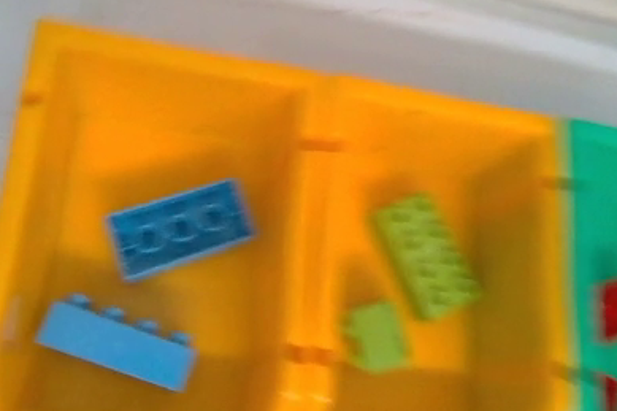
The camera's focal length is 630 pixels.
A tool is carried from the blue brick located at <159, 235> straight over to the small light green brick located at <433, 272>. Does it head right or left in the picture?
right
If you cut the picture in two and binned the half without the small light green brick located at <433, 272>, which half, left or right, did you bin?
left
